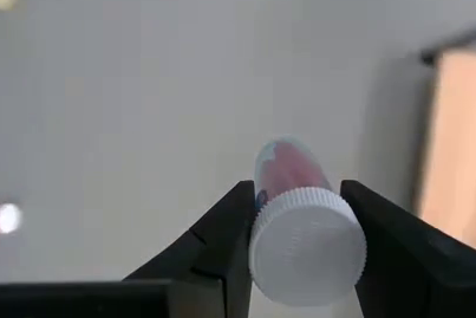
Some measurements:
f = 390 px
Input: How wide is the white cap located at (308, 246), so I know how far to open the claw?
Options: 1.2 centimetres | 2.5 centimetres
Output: 2.5 centimetres
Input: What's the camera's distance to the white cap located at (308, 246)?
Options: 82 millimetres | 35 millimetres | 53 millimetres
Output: 82 millimetres
